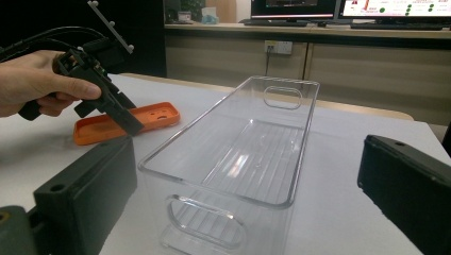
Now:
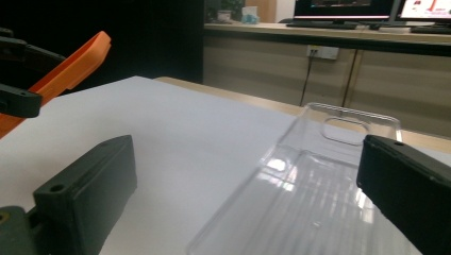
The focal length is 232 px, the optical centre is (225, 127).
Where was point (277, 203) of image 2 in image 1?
[227, 156]
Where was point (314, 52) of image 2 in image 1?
[271, 48]
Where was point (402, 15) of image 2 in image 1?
[344, 13]
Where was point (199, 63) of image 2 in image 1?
[162, 62]
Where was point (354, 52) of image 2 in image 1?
[306, 47]
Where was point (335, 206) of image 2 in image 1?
[274, 154]
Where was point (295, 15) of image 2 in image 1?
[252, 15]
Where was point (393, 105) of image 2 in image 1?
[342, 93]
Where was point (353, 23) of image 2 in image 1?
[304, 22]
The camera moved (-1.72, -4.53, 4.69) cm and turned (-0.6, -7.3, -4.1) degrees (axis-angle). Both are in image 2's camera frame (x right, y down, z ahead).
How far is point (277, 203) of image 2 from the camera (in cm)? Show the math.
Same point in image 1: (227, 156)
Lens distortion: small
With the camera's turn undone = (227, 156) rotated by (0.6, 7.3, 4.1) degrees = (255, 155)
Disparity in y = 155 − 203 = -48 px
Pixels from centre = 155 − 127 = 28 px
Depth = (focal length × move down − pixels from centre × move ahead) ÷ disparity = (232 × (-4.53) − 28 × 4.69) ÷ (-48) = (-1050.96 − 131.32) ÷ (-48) = -1182.28 ÷ (-48) = 24.6 cm
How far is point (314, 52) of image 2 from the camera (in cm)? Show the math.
Same point in image 1: (271, 48)
Lens distortion: small
With the camera's turn undone = (271, 48) rotated by (0.6, 7.3, 4.1) degrees = (309, 47)
Disparity in x = 309 − 314 = -5 px, too small to triangulate
Depth ≈ 137.9 cm
